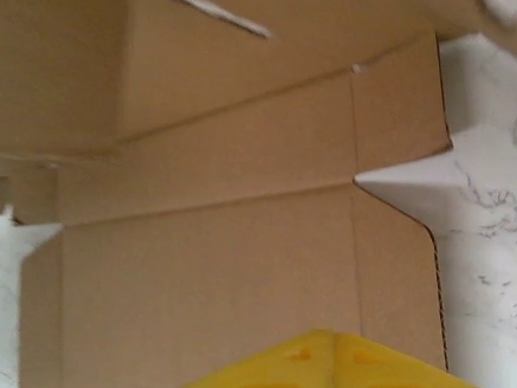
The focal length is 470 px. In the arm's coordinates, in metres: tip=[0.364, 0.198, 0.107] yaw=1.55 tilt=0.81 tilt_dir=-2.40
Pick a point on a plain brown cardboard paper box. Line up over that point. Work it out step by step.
Plain brown cardboard paper box: pixel (224, 238)
Spot straight below the gripper: (486, 302)
Offset right in the image ≈ -0.138 m
Offset up in the image ≈ 0.022 m
Image right, in the arm's axes = (cos(yaw), sin(yaw)) = (cos(1.55), sin(1.55)) = (0.021, 1.000)
Image up, in the arm's axes = (-sin(yaw), cos(yaw)) = (-1.000, 0.021)
Move = offset right × image right + offset up × image up = -0.138 × (0.021, 1.000) + 0.022 × (-1.000, 0.021) = (-0.025, -0.138) m
New position = tip + move = (0.364, 0.198) + (-0.025, -0.138) = (0.339, 0.060) m
Distance to move = √((-0.025)² + (-0.138)²) = 0.140 m
Lined up before the move (within 0.02 m)? 0.140 ≥ 0.02, so no
